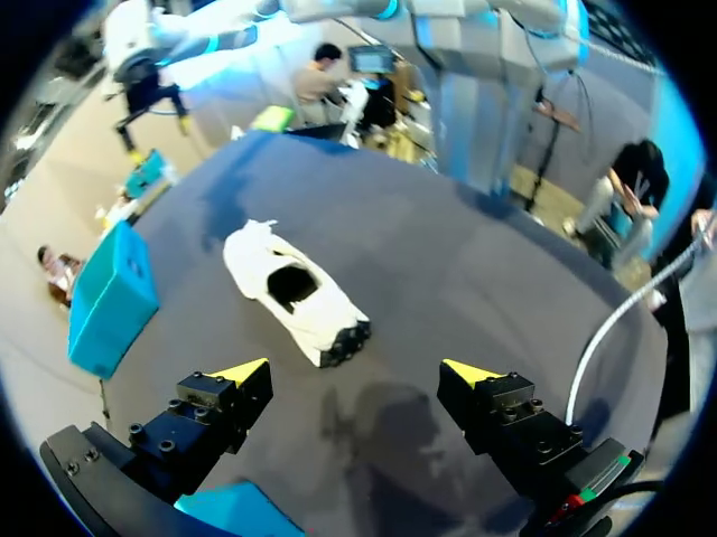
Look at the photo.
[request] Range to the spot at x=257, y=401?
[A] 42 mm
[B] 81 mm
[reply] [B]
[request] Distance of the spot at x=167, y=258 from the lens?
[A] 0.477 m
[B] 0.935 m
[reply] [A]
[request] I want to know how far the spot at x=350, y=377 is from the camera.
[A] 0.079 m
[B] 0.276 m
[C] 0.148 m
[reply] [B]
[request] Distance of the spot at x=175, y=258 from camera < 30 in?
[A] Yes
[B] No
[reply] [A]
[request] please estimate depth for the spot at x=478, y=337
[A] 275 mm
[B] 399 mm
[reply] [A]
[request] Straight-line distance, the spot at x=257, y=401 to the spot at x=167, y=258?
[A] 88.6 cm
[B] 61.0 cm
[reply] [B]
